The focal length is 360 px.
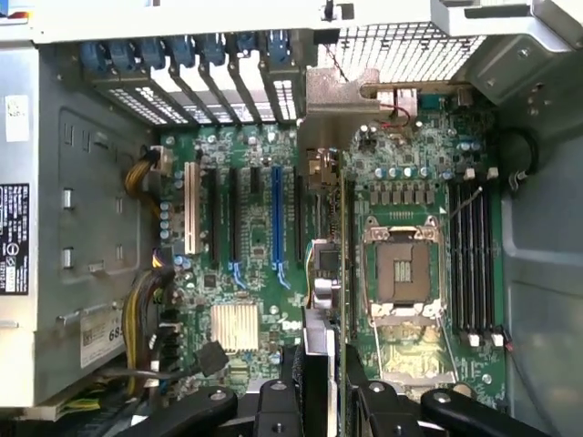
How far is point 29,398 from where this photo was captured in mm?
205

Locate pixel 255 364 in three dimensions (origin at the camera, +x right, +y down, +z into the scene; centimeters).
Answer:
(-3.3, 13.5, 33.9)

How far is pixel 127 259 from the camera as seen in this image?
0.999ft

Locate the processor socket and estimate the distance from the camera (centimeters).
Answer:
(400, 269), 33.3 centimeters

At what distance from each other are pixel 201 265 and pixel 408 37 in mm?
256

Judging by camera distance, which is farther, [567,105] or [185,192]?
[185,192]

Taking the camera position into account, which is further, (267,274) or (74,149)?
(267,274)

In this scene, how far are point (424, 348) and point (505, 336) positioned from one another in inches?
2.74

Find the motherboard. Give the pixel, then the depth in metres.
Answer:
[245,173], 0.348 metres

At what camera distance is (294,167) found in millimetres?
339

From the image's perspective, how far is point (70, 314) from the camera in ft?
0.76

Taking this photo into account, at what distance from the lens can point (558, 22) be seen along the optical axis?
195mm

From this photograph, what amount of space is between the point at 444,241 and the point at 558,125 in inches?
5.02

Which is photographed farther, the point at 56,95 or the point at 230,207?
the point at 230,207

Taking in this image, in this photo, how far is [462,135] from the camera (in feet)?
1.10

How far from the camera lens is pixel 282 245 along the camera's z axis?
0.34 meters

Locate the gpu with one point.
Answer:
[323, 269]

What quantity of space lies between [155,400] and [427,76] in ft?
1.19

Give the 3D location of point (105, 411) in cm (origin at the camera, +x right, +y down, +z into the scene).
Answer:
(-14.7, 14.9, 28.0)

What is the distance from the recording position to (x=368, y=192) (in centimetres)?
33.9
